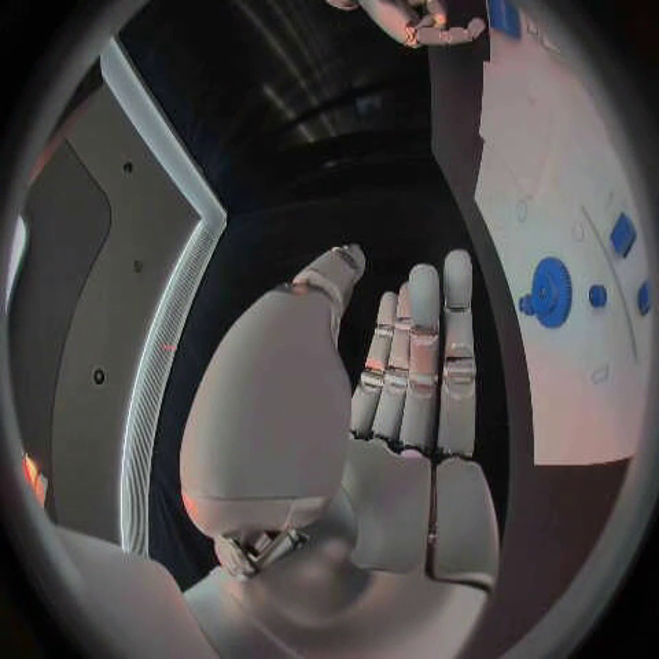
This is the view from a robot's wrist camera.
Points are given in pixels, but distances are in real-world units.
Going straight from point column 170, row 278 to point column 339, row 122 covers one thousand six hundred seventy millimetres.
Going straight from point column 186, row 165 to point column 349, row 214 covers one thousand five hundred sixty-two millimetres.
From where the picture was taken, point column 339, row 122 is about one thousand six millimetres away.
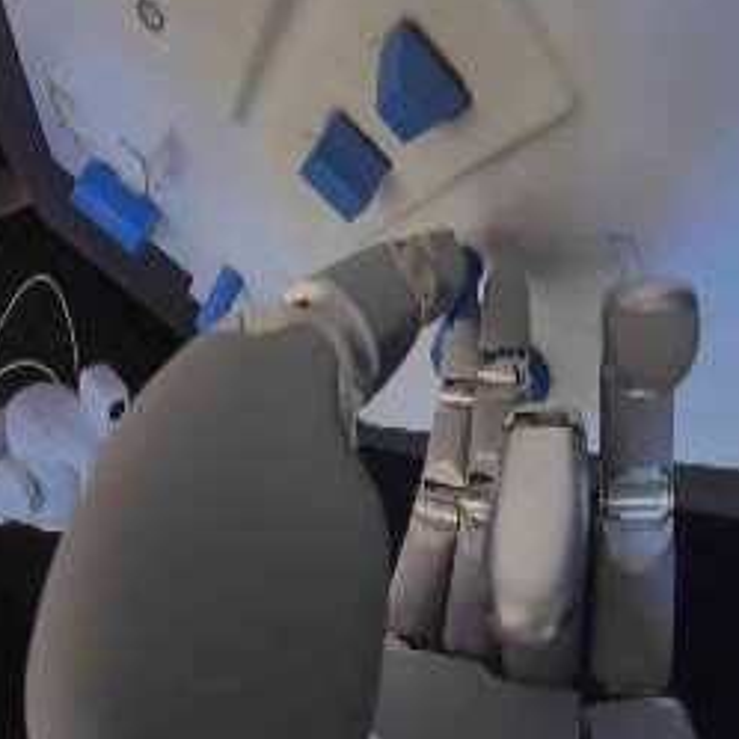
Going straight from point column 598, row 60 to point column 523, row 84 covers eighteen millimetres.
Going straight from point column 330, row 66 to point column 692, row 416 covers one hundred seventy-five millimetres.
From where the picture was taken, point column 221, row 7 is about one hundred millimetres away.
